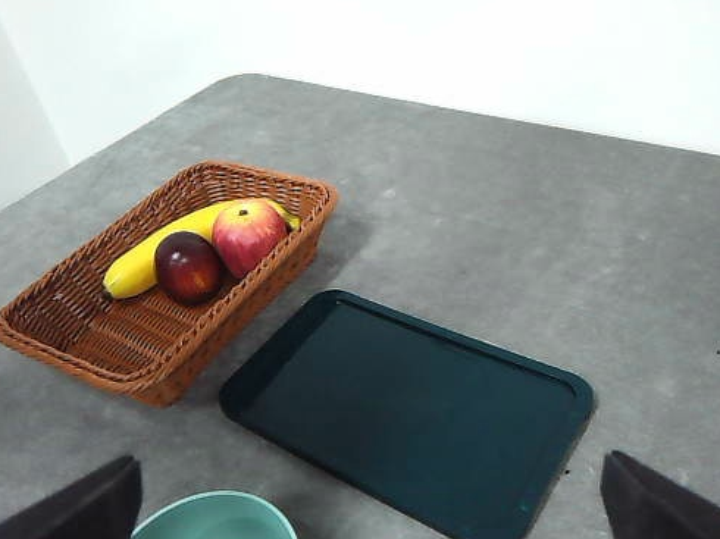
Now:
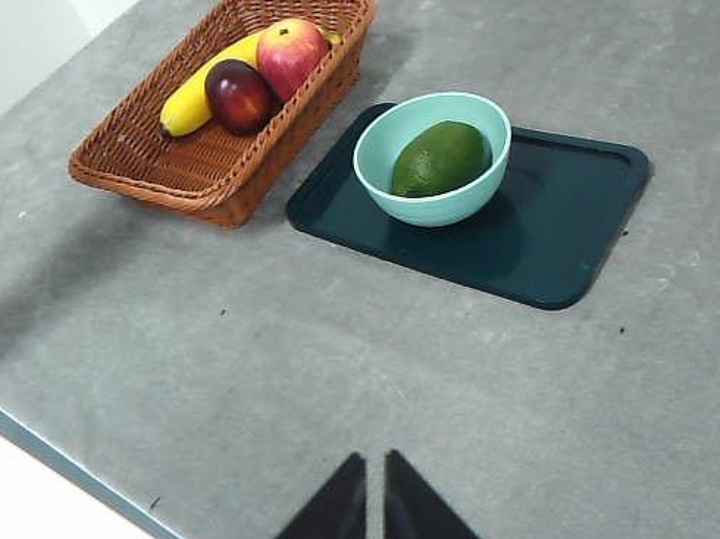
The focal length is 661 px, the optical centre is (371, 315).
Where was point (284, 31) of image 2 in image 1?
[243, 212]
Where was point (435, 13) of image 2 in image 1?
[396, 204]
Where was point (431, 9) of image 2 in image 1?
[393, 199]
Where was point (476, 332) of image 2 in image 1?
out of view
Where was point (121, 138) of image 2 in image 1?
[58, 296]
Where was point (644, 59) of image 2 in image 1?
[592, 281]
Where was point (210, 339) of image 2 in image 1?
out of view
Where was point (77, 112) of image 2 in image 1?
[22, 253]
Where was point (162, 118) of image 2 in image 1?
[105, 280]
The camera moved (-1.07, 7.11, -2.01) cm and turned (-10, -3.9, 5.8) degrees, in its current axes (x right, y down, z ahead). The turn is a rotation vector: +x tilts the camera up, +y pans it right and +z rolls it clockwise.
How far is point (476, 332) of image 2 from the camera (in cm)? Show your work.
Match in image 1: out of view, so can't triangulate
Estimated depth ≈ 45.9 cm
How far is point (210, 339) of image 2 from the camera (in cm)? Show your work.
Match in image 1: out of view, so can't triangulate
Estimated depth ≈ 51.3 cm
